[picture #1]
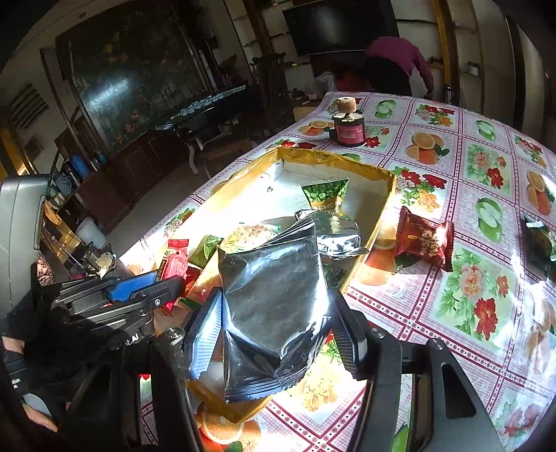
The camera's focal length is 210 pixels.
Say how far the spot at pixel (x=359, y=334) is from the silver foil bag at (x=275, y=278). Approximately 5.0 cm.
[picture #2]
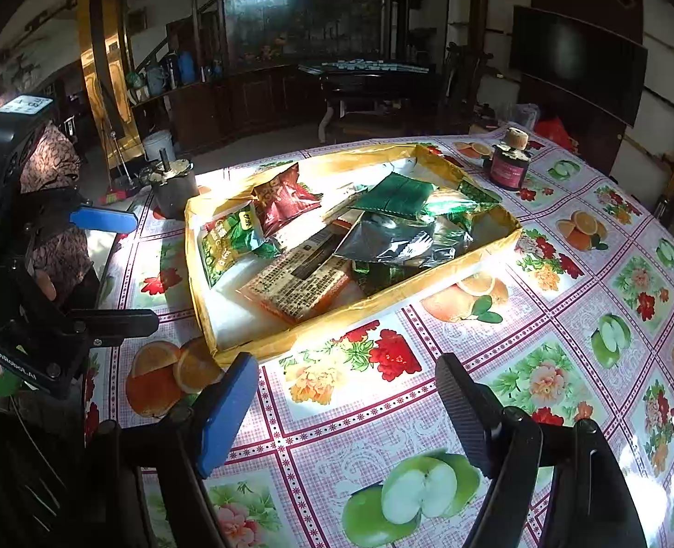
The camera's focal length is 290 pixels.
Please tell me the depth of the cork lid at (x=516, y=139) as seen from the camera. It's roughly 29.6 cm from the lens.
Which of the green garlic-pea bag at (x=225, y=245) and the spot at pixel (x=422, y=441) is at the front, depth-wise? The closer one is the spot at pixel (x=422, y=441).
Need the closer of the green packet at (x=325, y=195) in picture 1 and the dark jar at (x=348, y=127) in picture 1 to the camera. Pretty sure it's the green packet.
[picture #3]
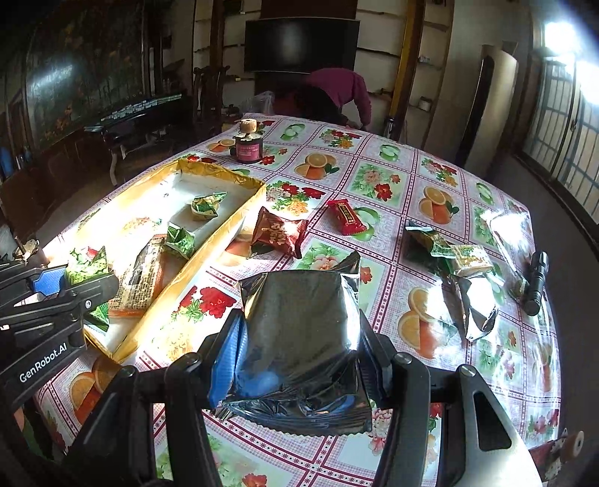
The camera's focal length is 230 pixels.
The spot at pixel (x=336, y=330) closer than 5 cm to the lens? no
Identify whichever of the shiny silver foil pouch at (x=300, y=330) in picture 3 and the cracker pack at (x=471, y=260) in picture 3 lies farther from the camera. The more distant is the cracker pack.
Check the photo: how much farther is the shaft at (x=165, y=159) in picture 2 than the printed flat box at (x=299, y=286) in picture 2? About 5.5 cm further away.
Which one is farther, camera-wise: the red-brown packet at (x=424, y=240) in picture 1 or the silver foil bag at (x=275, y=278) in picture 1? The red-brown packet is more distant.
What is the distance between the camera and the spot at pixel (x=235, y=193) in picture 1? It's 27.8 cm away.
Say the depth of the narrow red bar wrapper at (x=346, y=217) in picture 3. Somewhere near 30.0 cm.
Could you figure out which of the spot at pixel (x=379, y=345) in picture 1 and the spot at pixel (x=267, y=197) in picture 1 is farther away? Looks like the spot at pixel (x=267, y=197) in picture 1.
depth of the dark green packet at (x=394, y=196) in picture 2 It's 21.4 cm away.
